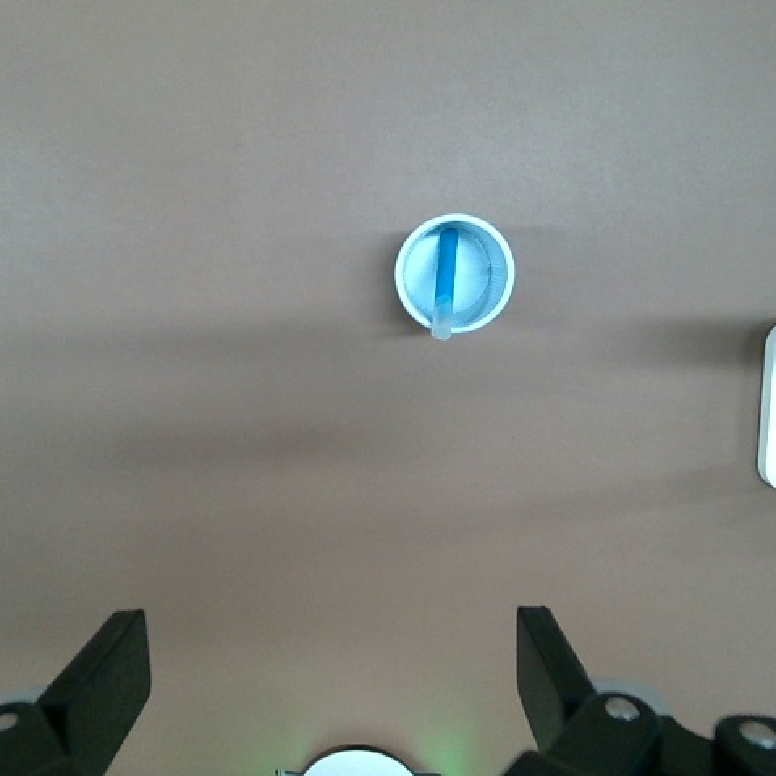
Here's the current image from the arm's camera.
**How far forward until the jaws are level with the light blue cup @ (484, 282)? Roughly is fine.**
16 inches

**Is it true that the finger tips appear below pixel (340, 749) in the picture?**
No

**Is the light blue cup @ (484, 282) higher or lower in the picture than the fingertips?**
Higher

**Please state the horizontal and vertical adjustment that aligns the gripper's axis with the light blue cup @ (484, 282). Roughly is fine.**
Right by 4 inches, then up by 4 inches

